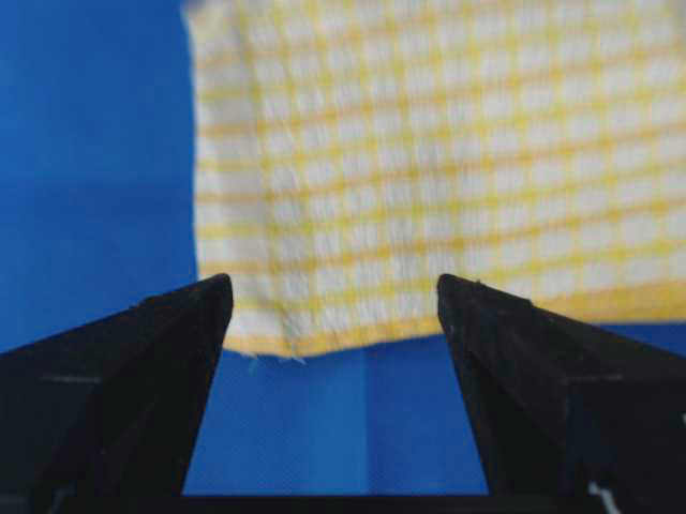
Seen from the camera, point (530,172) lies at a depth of 10 inches.
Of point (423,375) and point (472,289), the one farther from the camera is point (423,375).
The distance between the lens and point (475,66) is 10 inches.
